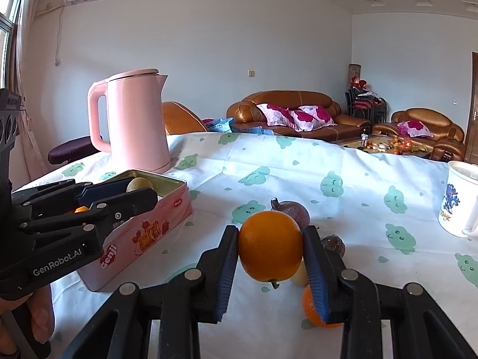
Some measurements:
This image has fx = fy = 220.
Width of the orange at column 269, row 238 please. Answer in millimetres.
about 35mm

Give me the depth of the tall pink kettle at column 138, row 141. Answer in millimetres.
about 400mm

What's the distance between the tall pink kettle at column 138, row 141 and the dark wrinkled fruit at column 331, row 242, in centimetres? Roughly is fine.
about 41cm

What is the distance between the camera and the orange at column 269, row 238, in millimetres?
about 108mm

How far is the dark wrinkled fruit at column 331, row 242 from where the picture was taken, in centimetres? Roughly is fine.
about 21cm

